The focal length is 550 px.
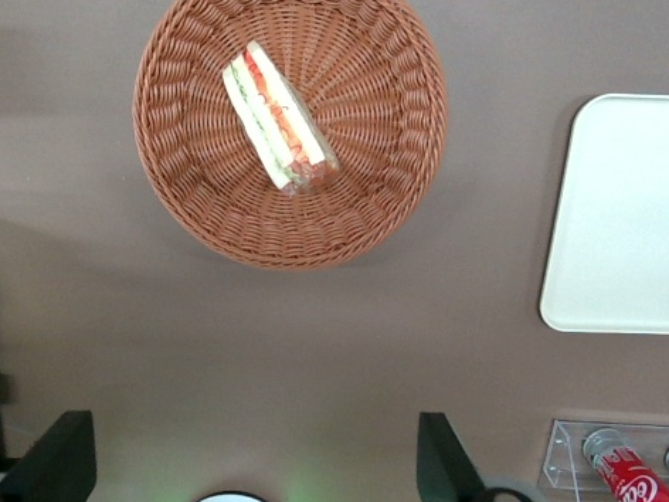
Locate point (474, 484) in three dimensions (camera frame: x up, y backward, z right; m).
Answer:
(-0.048, -0.116, 0.029)

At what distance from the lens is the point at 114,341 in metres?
0.642

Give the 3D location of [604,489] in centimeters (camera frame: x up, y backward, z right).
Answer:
(-30.9, -73.4, 34.9)

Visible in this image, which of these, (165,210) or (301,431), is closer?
(165,210)

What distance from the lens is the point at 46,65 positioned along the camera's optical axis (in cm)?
53.5

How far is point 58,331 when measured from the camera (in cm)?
63.4

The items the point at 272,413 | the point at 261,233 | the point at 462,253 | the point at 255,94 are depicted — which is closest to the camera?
the point at 255,94

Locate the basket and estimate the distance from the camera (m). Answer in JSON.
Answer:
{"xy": [197, 182], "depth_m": 0.563}

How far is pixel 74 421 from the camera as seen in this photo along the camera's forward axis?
13.4 cm

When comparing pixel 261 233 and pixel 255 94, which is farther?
pixel 261 233

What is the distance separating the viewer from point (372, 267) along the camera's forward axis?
623 millimetres

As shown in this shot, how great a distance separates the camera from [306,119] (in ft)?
1.536

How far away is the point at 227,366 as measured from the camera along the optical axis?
25.94 inches

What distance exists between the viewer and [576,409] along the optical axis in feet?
2.287

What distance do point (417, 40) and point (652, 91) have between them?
26.3cm

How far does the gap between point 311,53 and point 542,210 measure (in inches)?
11.76

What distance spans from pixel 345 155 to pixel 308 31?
0.409 ft

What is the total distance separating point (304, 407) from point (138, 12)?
1.581ft
